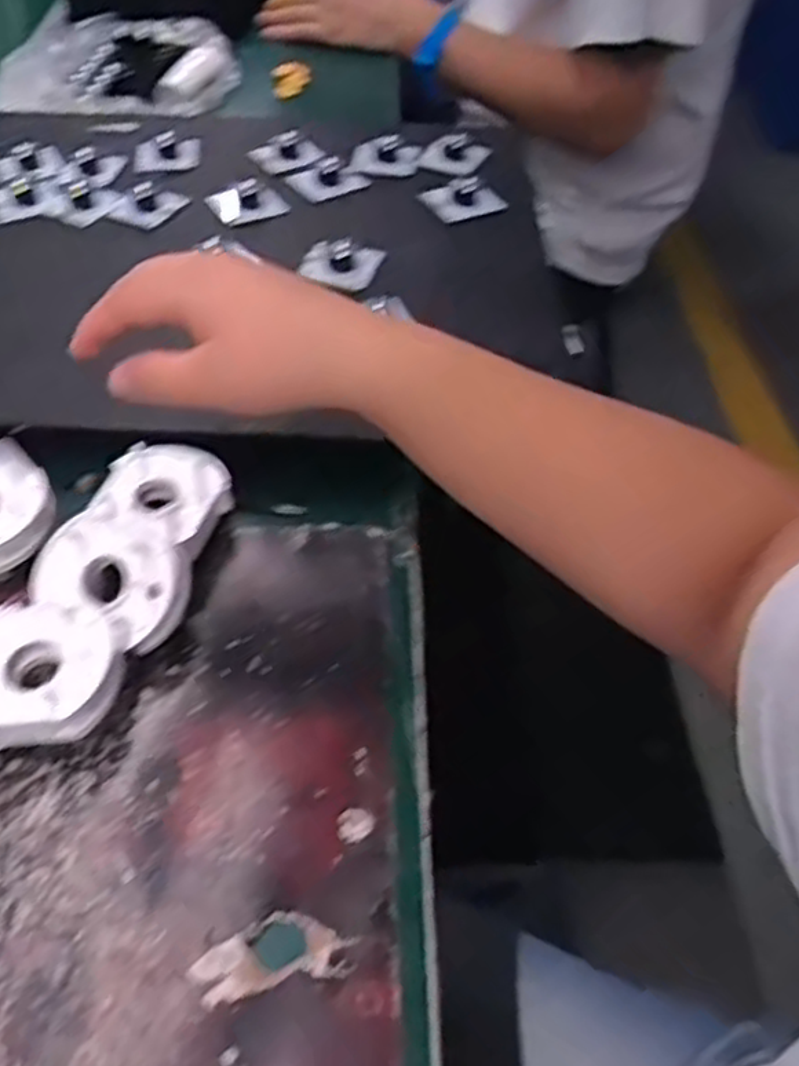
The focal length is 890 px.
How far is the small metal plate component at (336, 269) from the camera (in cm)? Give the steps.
Edges: (306, 253), (374, 277)
True span ≈ 4.7 cm
Apparent span = √((374 − 306)² + (277 − 253)²) = 72 px
Distance = focal length × true span / apparent span = 890 × 4.7 / 72 = 58.1 cm
